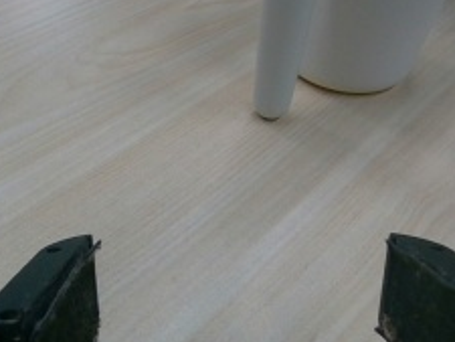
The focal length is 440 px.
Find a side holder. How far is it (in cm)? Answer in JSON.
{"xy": [280, 49], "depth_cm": 17.4}
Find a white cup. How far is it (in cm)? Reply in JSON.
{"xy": [369, 39], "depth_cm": 19.4}
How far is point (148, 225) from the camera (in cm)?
16.6
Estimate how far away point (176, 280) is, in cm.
15.2
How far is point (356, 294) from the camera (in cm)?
15.2
